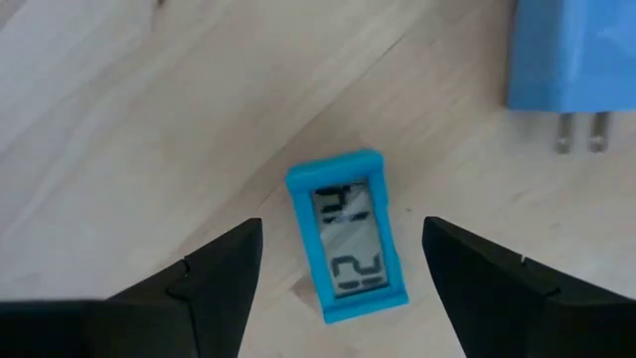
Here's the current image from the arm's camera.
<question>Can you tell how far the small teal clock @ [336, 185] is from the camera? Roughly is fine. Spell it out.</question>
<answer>five inches</answer>
